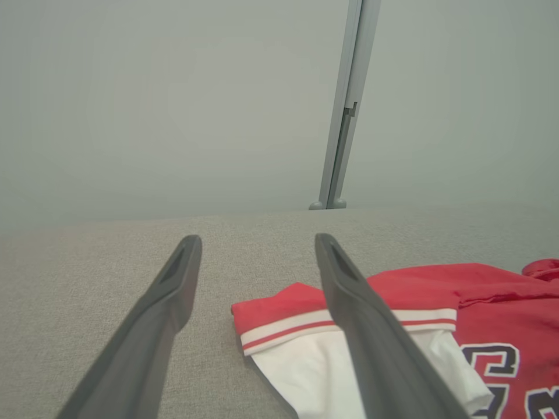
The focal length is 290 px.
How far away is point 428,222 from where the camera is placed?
18.67 inches

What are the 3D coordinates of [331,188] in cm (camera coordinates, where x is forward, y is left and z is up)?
(82.4, -14.5, 6.0)

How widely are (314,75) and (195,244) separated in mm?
655

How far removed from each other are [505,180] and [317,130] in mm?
682

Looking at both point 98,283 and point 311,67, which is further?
point 311,67

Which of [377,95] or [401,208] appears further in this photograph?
[377,95]

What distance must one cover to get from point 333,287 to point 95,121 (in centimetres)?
66.7

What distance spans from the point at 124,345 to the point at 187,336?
205 mm

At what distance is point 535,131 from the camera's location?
0.882 meters

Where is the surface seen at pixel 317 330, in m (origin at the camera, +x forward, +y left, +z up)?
(0.224, -0.030, -0.096)

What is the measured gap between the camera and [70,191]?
62.2 centimetres

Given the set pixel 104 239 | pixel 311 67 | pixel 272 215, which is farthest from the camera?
pixel 311 67

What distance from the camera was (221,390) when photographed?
0.202 metres

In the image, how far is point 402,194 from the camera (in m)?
0.887

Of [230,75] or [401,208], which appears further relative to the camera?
[230,75]

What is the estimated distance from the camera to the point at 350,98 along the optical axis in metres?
0.717

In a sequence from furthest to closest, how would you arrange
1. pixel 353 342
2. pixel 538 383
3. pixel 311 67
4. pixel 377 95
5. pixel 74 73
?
1. pixel 377 95
2. pixel 311 67
3. pixel 74 73
4. pixel 538 383
5. pixel 353 342

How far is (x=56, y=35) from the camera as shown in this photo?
496mm

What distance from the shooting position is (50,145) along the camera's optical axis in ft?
1.872

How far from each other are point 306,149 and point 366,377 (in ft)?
2.294

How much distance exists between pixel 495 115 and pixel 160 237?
3.077ft

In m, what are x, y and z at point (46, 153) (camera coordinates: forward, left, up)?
(0.575, 0.497, 0.121)

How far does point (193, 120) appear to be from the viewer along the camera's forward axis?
630 millimetres
